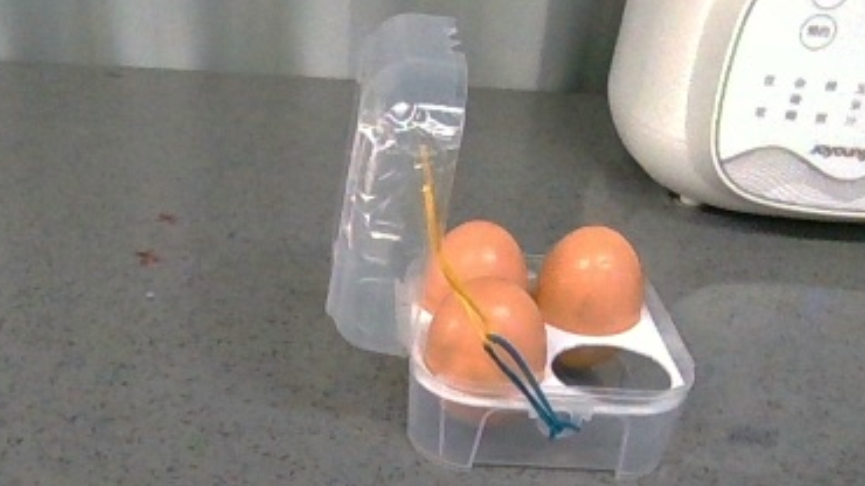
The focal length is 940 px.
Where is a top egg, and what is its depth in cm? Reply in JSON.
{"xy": [587, 295], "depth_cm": 34.9}
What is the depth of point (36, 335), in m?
0.398
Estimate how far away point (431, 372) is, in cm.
32.5
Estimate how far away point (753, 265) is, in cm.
49.7
